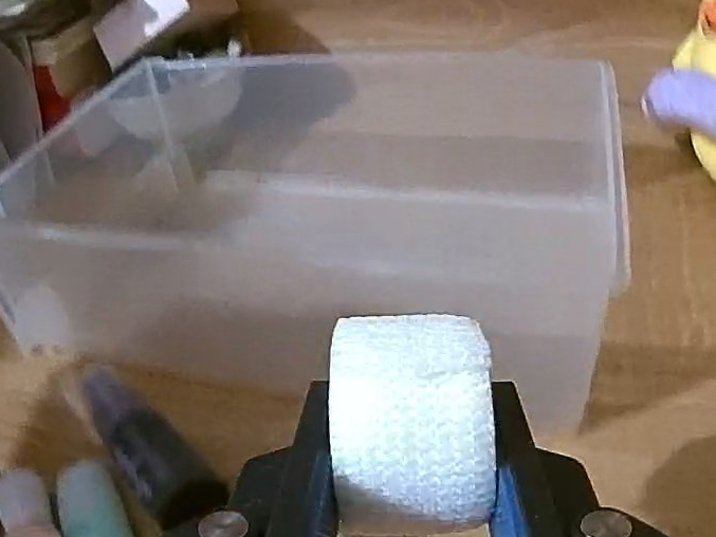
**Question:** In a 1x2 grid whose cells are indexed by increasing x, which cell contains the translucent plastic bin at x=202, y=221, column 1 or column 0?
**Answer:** Column 0.

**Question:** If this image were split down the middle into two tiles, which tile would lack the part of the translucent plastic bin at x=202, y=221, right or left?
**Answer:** Right.

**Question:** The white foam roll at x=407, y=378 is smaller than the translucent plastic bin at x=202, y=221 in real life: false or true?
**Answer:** True.

